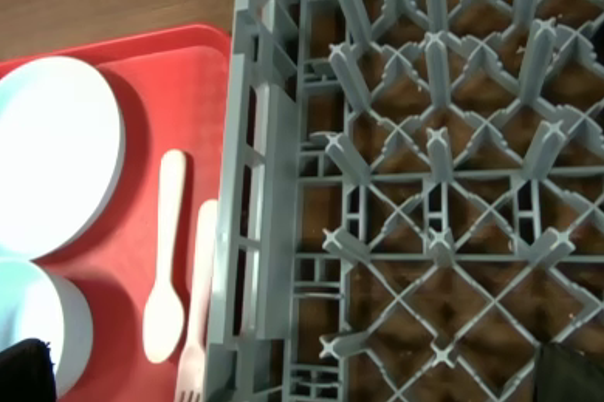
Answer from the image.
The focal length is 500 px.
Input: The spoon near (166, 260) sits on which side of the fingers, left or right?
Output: left
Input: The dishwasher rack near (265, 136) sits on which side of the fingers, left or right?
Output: left
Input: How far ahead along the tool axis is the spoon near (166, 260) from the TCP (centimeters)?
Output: 23.9
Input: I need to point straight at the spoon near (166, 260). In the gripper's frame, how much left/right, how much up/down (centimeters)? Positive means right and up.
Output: [-9.4, -13.5]
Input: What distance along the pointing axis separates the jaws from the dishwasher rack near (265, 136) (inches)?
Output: 8.8
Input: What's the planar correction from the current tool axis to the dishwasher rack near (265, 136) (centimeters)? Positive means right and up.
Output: [-1.8, -3.4]
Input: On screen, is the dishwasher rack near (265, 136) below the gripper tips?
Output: no
